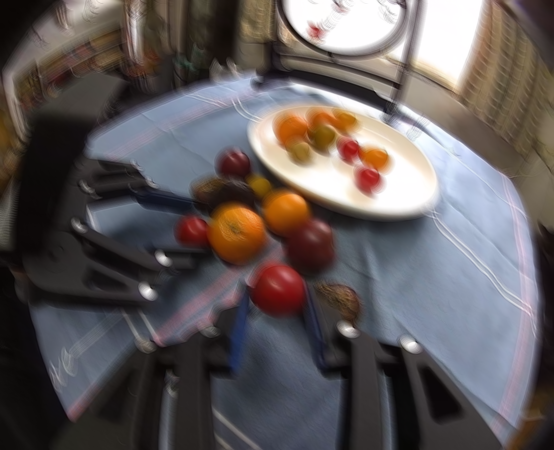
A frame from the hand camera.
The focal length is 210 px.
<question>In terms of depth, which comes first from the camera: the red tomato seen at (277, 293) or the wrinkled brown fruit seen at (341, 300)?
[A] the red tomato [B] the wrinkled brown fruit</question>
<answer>A</answer>
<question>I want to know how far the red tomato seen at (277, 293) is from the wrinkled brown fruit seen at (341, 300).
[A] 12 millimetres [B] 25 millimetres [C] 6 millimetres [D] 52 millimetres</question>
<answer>D</answer>
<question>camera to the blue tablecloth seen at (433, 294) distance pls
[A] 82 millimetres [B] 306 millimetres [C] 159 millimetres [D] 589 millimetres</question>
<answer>C</answer>
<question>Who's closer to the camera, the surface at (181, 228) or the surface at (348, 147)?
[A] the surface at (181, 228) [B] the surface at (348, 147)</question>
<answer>A</answer>
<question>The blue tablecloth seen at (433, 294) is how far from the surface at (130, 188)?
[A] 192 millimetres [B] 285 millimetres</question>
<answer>B</answer>
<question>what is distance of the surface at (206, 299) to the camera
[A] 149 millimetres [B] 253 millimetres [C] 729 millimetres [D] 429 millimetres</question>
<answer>A</answer>
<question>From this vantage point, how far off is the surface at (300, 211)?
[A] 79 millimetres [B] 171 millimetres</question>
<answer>B</answer>
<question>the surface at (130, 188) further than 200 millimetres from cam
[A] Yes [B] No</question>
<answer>B</answer>
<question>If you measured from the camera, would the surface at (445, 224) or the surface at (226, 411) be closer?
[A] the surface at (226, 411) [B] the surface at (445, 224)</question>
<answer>A</answer>
